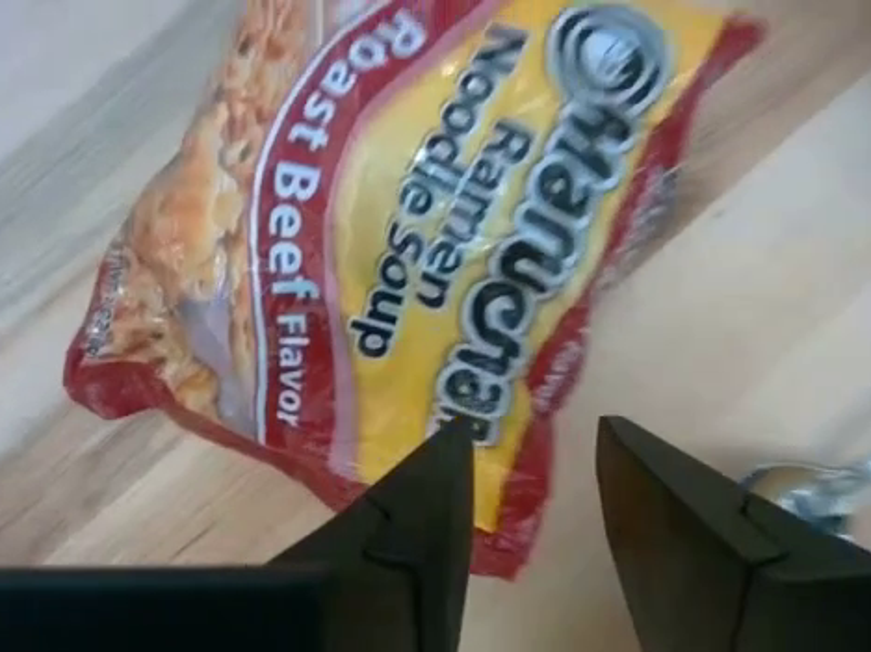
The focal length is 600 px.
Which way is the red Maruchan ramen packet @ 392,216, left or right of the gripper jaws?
left
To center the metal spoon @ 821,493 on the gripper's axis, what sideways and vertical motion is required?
7.8 cm right, 3.6 cm down
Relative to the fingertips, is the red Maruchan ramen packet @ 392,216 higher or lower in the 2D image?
higher
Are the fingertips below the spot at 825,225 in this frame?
yes
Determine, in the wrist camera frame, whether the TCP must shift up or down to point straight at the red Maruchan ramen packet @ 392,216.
up
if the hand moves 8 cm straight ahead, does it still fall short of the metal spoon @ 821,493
no
